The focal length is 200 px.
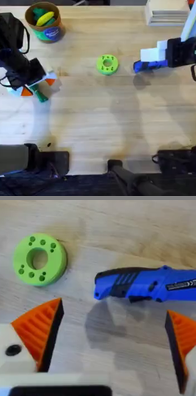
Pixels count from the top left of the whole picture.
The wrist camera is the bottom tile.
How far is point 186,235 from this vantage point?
0.322 m

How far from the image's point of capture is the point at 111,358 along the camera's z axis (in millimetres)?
333

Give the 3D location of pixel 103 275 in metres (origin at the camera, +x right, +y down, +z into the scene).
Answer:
(0.008, -0.034, 0.305)

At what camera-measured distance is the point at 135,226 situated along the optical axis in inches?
13.28

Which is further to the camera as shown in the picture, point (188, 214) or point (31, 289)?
point (31, 289)

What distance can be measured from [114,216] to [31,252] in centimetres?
15.4

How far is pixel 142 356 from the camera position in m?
0.325

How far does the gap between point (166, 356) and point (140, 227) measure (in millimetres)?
216

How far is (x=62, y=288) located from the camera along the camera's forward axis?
35.4 cm

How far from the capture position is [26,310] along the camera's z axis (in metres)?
0.363

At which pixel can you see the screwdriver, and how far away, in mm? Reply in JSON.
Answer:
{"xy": [165, 285], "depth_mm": 278}

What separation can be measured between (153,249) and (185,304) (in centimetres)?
10.3

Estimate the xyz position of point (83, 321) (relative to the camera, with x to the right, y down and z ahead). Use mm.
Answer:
(-24, 39, 345)

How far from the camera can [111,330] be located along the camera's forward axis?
0.336 metres

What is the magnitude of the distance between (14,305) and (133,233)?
24.2 cm

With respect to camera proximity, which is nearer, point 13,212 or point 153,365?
point 153,365

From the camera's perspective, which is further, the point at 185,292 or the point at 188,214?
the point at 188,214

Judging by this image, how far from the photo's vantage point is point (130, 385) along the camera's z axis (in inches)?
12.84
